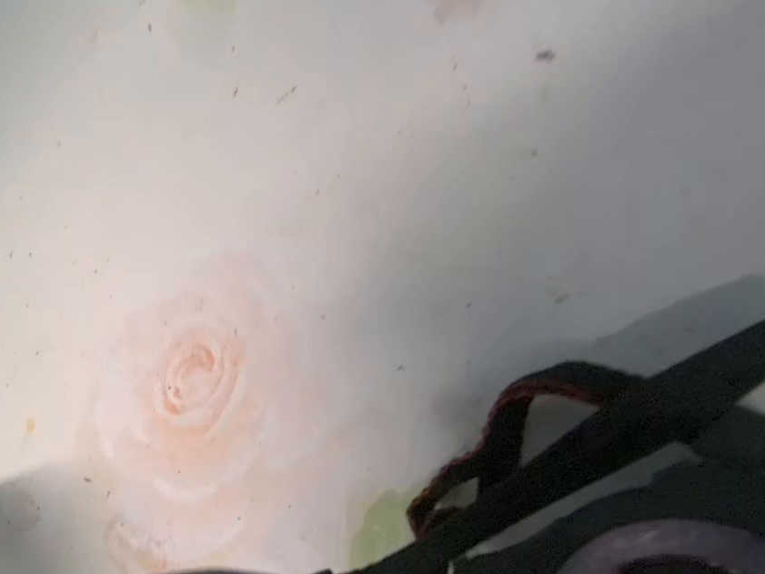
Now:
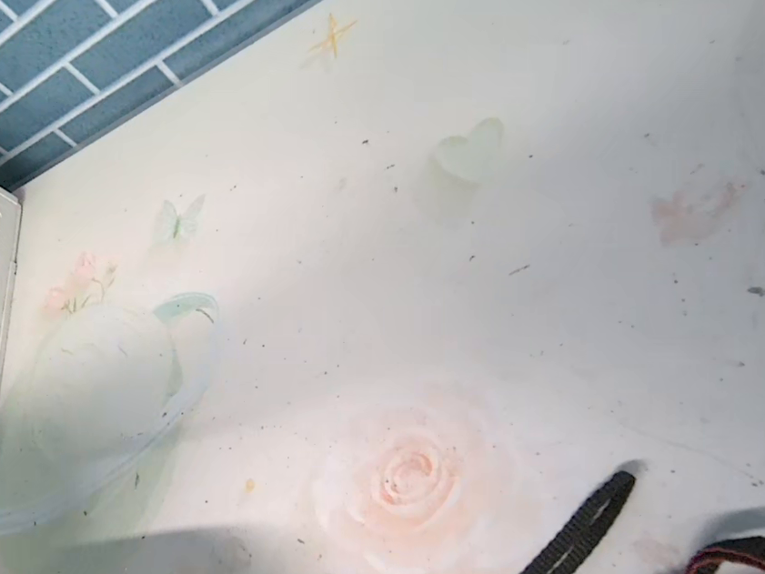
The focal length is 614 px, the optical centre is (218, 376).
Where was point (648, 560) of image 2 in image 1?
[448, 422]
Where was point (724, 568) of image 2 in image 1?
[534, 404]
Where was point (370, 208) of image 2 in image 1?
[127, 60]
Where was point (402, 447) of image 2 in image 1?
[181, 342]
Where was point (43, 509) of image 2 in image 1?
out of view
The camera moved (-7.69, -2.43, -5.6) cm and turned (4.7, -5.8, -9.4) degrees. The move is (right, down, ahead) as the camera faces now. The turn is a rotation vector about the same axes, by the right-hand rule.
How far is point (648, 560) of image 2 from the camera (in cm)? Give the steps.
Same point in image 1: (448, 422)
Lens distortion: small, but non-square pixels can throw off triangulation
Depth by eye ≈ 22.4 cm
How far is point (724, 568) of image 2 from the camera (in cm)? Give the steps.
Same point in image 1: (534, 404)
Lens distortion: small, but non-square pixels can throw off triangulation
Depth by eye ≈ 21.1 cm
